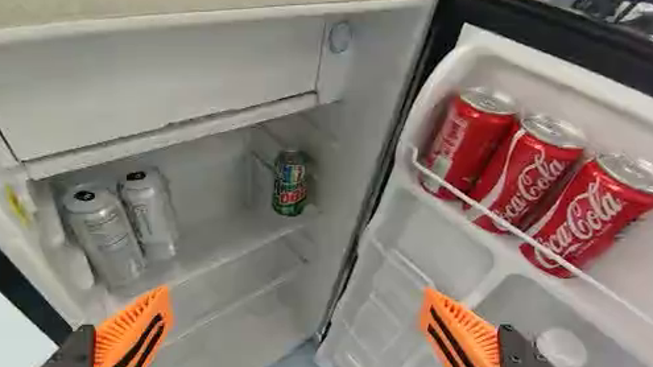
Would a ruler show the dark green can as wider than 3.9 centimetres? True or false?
true
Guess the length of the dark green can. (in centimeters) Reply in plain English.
I'd say 11.9 centimetres.
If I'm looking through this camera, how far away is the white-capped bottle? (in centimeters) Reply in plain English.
About 30.7 centimetres from the camera.
